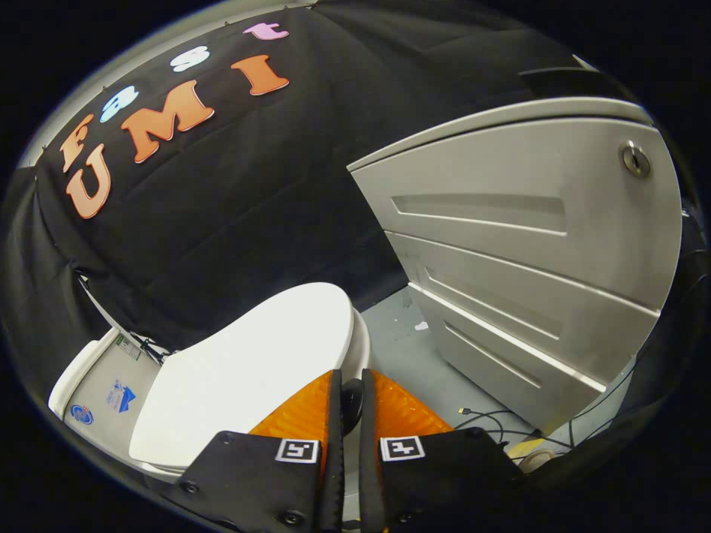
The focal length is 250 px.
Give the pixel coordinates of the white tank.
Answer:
[97,387]

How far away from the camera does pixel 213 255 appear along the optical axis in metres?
0.96

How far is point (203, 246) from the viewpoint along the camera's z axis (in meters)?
0.92

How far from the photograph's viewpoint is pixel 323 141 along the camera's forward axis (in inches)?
33.60

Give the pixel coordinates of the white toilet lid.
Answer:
[254, 364]

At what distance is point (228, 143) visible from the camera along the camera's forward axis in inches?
29.19

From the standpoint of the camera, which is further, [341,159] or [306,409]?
[341,159]

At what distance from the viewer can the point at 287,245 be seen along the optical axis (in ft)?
3.46

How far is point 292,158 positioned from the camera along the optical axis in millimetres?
858

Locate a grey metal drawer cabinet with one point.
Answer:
(525, 245)

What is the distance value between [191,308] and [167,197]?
2.157ft

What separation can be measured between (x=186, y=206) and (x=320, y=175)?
1.893 feet

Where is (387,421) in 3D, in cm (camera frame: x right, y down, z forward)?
(1.4, 7.4, 8.3)

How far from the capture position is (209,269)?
0.99 meters

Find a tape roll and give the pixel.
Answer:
[540,456]

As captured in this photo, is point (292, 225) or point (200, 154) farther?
point (292, 225)

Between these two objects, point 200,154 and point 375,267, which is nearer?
point 200,154

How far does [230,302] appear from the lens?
3.640ft

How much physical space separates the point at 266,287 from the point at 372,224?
1.999ft

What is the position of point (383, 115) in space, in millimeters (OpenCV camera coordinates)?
(117, -717, 835)

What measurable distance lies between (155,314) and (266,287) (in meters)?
0.69
